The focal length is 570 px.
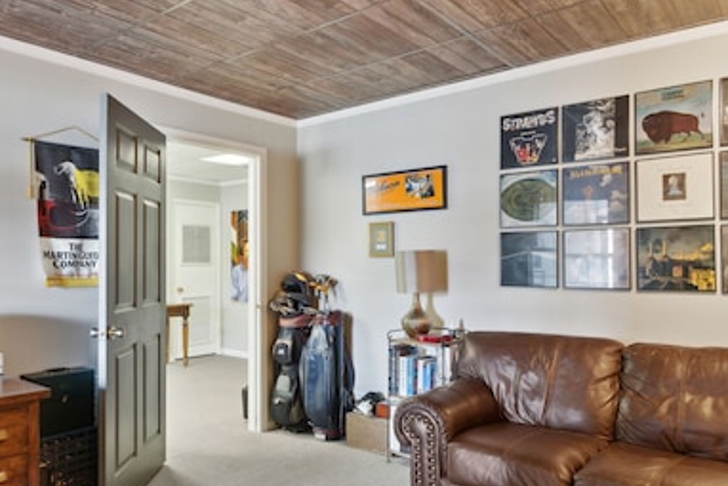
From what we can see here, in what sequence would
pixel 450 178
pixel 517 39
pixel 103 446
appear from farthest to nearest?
pixel 450 178 > pixel 517 39 > pixel 103 446

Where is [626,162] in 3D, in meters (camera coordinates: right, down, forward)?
(1.42, -0.43, 3.41)

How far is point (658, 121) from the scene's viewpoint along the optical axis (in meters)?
3.33

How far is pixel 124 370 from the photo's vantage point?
2.80 meters

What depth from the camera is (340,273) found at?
449 cm

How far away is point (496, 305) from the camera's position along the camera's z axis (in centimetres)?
377

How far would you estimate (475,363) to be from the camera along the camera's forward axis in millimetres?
3394

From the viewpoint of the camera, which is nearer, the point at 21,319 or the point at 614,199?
the point at 21,319

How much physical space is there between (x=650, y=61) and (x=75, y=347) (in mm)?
3557

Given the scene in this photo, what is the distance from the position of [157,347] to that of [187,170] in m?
3.67

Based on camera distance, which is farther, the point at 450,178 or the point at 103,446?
the point at 450,178

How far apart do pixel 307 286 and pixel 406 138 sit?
1340 millimetres

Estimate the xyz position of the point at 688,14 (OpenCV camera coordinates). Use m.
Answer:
(1.53, -1.09, 3.06)

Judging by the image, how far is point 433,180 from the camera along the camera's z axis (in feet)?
13.3

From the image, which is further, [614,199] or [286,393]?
[286,393]

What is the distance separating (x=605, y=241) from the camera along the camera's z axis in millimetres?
3440

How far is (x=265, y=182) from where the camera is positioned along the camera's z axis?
14.6ft

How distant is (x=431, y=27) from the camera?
10.00 ft

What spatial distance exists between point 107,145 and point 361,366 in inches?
99.4

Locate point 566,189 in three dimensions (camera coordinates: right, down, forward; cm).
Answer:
(116, -30, 356)

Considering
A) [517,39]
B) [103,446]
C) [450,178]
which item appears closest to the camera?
[103,446]

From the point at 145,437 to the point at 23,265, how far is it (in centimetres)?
119

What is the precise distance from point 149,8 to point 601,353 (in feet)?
9.30
